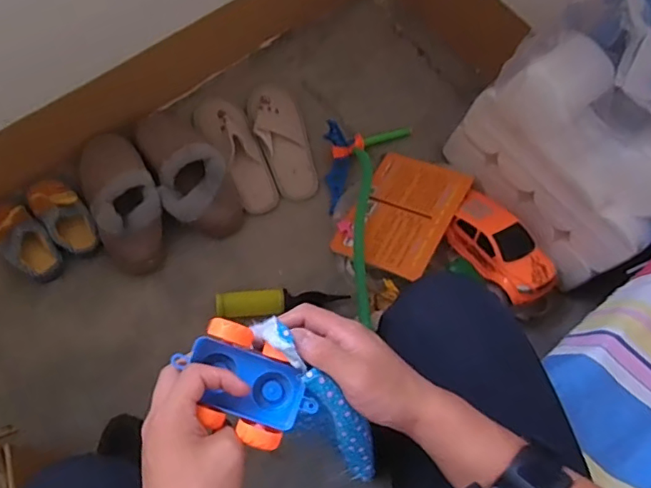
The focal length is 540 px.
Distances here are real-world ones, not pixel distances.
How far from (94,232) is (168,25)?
363 mm

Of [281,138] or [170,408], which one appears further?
[281,138]

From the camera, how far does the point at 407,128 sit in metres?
1.151

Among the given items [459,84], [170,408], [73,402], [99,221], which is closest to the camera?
[170,408]

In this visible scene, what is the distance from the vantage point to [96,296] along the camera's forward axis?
2.969 feet

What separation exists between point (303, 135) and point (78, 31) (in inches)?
17.14

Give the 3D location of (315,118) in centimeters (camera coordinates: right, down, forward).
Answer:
(-2.8, -25.7, 116.6)

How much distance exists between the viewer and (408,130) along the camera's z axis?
1.152m

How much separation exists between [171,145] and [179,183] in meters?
0.111

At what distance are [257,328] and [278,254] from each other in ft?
1.896

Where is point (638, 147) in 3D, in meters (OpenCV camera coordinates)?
(0.462, -0.138, 0.875)

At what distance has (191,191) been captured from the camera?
37.85 inches

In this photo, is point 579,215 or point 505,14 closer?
point 579,215

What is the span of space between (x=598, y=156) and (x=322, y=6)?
29.30 inches

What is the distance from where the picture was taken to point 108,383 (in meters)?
0.829

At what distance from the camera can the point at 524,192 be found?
1.021 meters

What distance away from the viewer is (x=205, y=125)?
106.4 cm

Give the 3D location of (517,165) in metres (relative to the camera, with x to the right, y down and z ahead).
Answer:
(0.328, -0.131, 0.996)

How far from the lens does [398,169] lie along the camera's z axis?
1104 mm

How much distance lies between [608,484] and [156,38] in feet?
2.933

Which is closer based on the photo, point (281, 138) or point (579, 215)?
point (579, 215)

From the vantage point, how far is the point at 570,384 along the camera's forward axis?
646 mm

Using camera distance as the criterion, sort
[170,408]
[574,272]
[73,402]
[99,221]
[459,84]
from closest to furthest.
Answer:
[170,408] → [73,402] → [99,221] → [574,272] → [459,84]
